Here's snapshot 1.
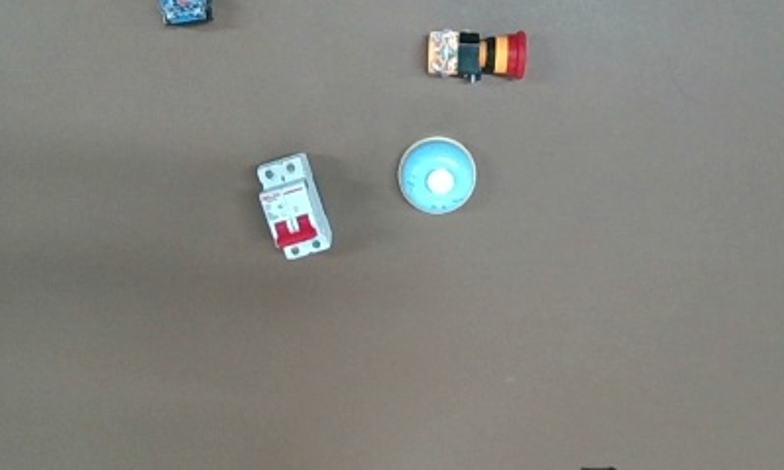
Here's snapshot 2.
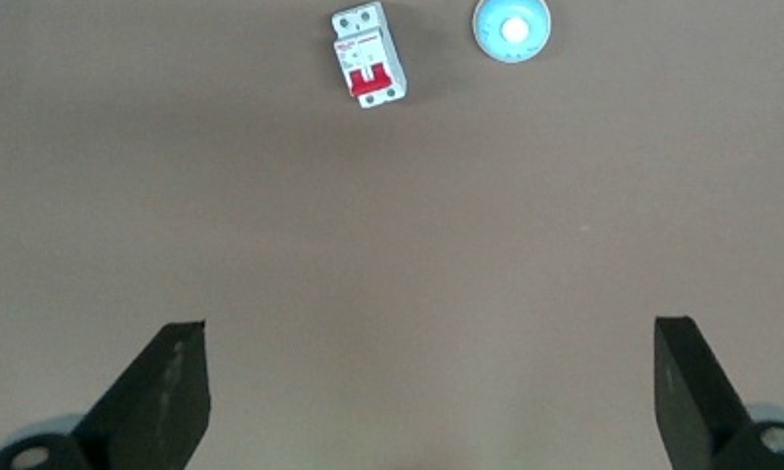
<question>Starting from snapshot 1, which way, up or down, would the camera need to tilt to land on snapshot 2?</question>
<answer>down</answer>
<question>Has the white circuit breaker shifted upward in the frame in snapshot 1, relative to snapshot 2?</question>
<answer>no</answer>
